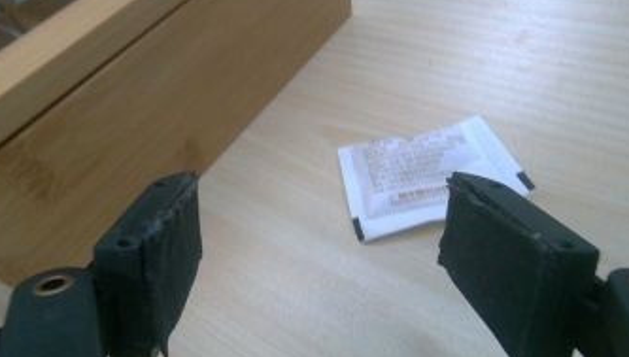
- the sachet near [412, 174] camera distance: 18 centimetres
- depth to the box wall near [119, 114]: 14 centimetres
- measured depth of the spot at [118, 68]: 14 centimetres
- further back: the spot at [206, 116] or the spot at [414, 356]: the spot at [206, 116]
- estimated depth of the spot at [327, 114]: 21 centimetres
- the spot at [272, 297] camera range: 16 centimetres
